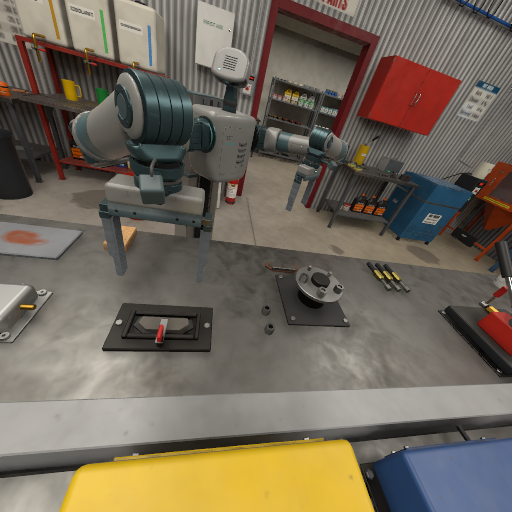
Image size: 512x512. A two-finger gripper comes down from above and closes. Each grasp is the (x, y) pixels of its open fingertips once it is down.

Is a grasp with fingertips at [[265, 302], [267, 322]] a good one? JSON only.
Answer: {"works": true}

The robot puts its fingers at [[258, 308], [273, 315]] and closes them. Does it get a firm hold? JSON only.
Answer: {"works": true}

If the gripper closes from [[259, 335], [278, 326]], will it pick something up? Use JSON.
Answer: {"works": true}

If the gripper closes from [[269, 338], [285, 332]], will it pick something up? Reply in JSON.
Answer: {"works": false, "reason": "slips"}

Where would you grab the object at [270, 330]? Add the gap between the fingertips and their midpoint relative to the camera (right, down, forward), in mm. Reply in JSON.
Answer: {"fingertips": [[261, 326], [277, 335]], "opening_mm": 47, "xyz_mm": [35, 199, 570]}

